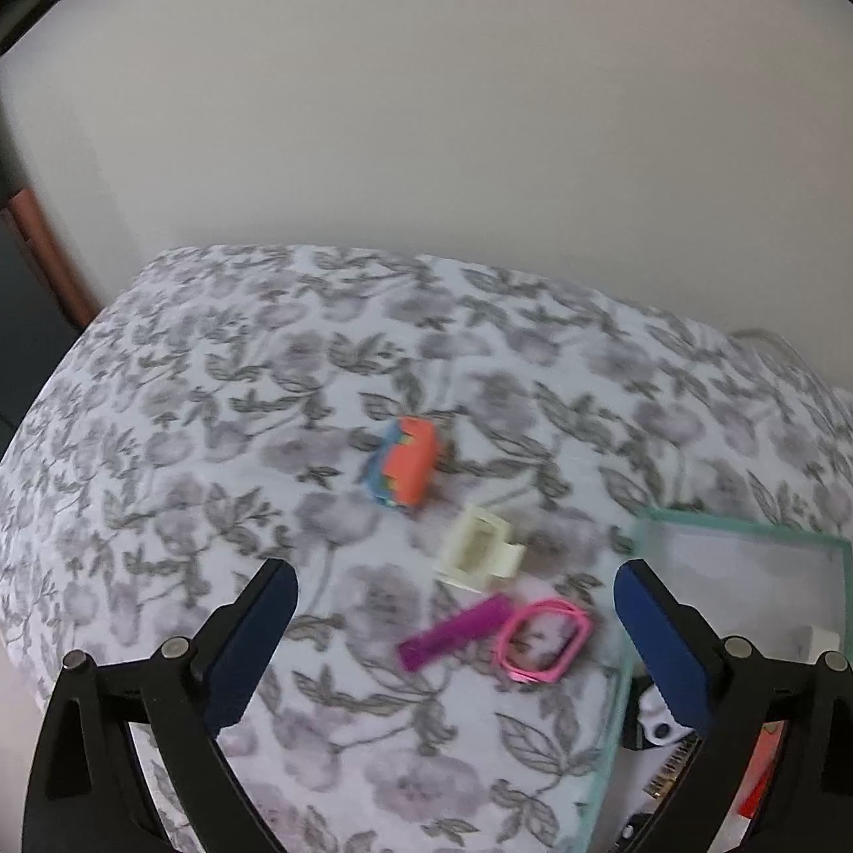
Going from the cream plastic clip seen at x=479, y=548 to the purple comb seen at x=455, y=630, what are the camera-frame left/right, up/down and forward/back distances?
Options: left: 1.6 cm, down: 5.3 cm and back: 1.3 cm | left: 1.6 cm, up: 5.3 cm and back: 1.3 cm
left: 1.6 cm, down: 5.3 cm and back: 1.3 cm
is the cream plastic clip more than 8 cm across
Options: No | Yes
No
